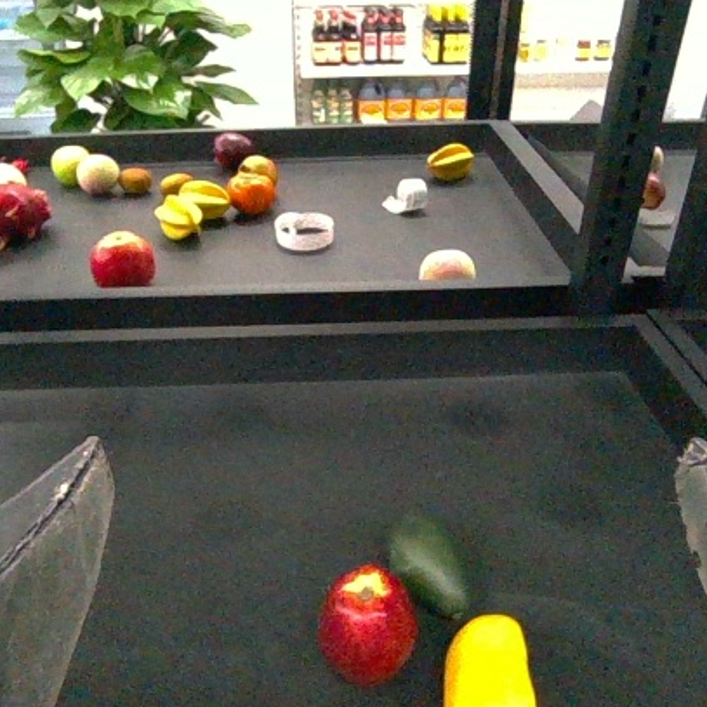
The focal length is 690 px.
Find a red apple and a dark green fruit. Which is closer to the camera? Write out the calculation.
Red apple: at (367, 617), depth ≈ 49.8 cm
Dark green fruit: at (426, 561), depth ≈ 56.7 cm
Comparison: 49.8 < 56.7
Closer to the camera: red apple
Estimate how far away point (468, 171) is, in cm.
140.0
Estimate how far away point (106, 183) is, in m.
1.360
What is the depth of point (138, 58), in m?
2.158
